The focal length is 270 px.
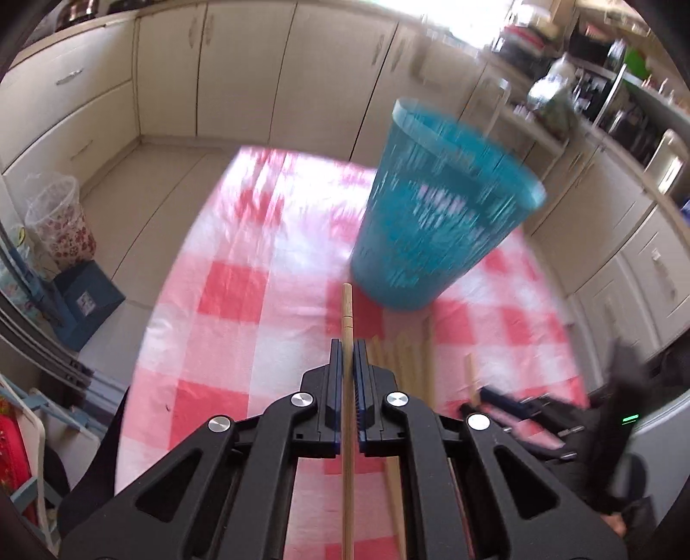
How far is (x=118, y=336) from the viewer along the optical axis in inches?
19.96

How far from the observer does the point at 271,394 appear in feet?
0.586

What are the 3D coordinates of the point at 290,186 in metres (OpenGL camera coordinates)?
(-0.068, 0.120, -0.323)

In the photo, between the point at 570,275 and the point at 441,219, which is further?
the point at 570,275

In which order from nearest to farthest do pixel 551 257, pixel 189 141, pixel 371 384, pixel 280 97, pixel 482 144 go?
1. pixel 371 384
2. pixel 482 144
3. pixel 551 257
4. pixel 280 97
5. pixel 189 141

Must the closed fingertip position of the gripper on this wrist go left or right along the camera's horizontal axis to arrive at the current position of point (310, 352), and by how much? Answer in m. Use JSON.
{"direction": "left", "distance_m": 0.026}

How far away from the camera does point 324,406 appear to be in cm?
7.8

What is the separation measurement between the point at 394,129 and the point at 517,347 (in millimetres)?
283

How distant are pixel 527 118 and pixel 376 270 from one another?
0.865 meters

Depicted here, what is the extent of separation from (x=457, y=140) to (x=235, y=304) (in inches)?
10.00

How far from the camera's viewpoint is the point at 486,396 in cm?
20.9

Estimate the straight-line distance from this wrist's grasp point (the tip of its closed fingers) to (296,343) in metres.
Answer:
0.089

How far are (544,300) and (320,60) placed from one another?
1.033 meters

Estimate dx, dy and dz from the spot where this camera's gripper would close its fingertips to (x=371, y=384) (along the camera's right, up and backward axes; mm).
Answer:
(11, -3, 41)

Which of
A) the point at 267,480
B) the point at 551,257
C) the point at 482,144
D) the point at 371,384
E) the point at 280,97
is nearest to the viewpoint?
the point at 267,480

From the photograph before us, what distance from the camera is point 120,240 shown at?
665 mm

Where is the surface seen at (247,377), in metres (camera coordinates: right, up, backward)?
(-0.071, -0.073, -0.181)

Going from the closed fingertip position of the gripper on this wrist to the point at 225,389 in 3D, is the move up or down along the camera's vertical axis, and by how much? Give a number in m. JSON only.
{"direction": "down", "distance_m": 0.046}

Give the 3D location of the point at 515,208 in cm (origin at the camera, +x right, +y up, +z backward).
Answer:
(10.8, 4.5, -13.6)

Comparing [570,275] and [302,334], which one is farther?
[570,275]

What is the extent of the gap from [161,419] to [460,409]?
0.249m

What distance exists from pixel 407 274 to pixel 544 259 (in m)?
0.913

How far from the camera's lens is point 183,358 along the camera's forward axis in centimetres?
17.0

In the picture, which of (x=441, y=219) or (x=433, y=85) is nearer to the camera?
(x=441, y=219)

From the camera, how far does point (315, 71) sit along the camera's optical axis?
30.79 inches

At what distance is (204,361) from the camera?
0.576ft

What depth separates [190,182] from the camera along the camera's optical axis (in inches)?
35.40
